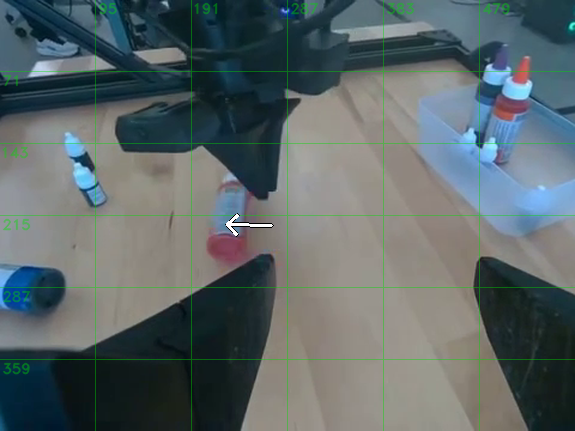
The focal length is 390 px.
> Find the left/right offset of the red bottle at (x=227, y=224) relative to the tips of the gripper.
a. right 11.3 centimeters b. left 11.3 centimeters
b
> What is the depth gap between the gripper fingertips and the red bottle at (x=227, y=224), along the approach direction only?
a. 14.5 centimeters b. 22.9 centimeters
b
